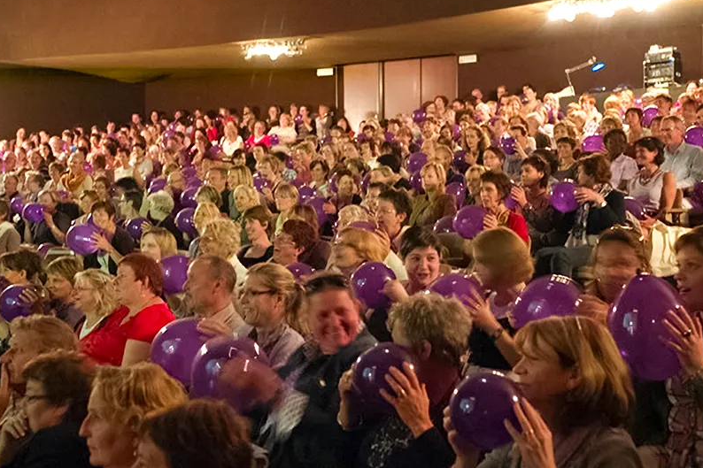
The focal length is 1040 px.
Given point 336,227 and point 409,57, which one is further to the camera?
point 409,57

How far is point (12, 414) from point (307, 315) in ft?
3.08

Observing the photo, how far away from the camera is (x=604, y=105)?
402 inches

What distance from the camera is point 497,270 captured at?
12.1 feet

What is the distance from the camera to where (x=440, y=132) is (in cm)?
928

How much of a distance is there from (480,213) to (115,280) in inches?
77.4

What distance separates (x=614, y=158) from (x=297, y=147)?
2922mm

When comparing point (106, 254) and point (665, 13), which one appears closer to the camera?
point (106, 254)

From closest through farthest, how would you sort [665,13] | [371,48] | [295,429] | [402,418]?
[402,418] → [295,429] → [665,13] → [371,48]

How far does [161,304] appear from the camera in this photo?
420 cm

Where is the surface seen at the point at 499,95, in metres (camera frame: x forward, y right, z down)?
(11.99, 1.71, -1.60)

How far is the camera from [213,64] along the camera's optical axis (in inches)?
627

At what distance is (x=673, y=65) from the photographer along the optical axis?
1126cm

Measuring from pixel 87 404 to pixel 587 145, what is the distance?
227 inches

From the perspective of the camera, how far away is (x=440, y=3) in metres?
11.3

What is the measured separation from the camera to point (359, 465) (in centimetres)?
270

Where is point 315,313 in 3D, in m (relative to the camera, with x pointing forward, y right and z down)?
(3.15, -0.11, 0.24)

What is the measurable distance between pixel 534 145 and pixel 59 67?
10.3m

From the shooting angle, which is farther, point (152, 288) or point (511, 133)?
point (511, 133)

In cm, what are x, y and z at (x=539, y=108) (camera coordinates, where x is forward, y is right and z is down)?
(1057, 192, -128)

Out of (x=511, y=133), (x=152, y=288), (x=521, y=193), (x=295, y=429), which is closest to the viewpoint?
(x=295, y=429)

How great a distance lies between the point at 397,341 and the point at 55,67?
14.8 meters

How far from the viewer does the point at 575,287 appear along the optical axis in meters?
3.37
